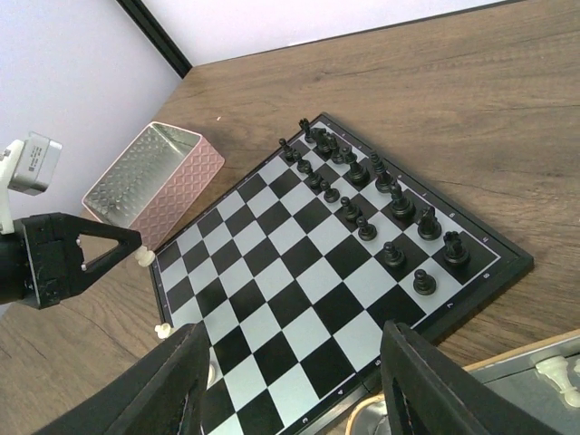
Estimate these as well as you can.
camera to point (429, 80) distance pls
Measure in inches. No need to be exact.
roughly 16 in

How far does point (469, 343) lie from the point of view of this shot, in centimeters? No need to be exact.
roughly 24 cm

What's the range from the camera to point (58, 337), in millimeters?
roughly 460 mm

